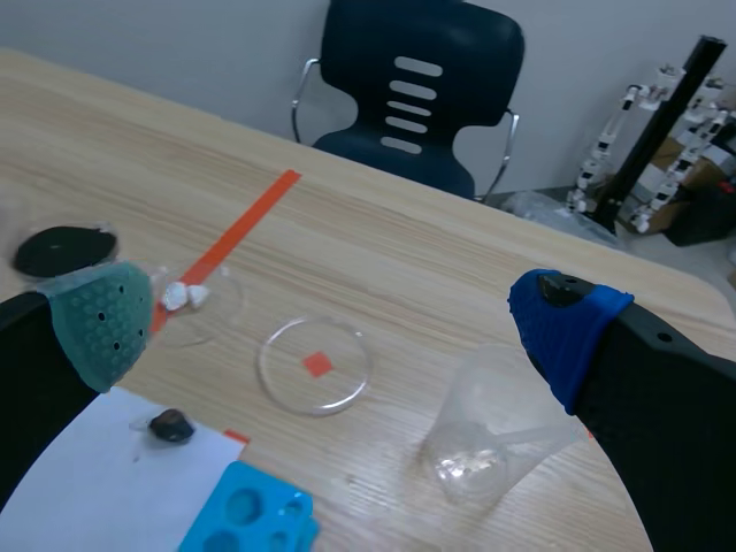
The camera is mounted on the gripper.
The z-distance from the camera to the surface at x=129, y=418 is 0.32 meters.
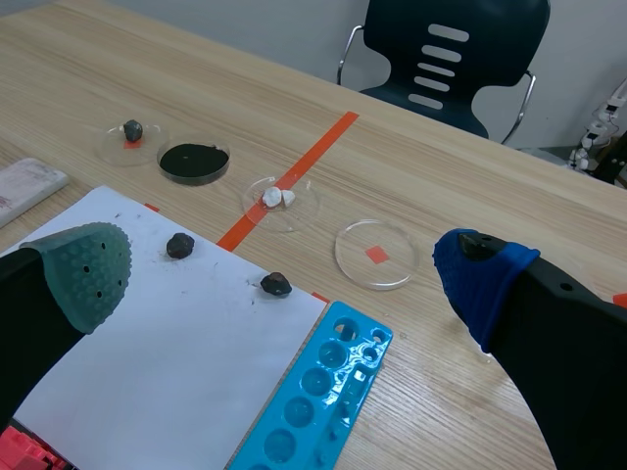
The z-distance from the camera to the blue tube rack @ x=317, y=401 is 0.24 meters.
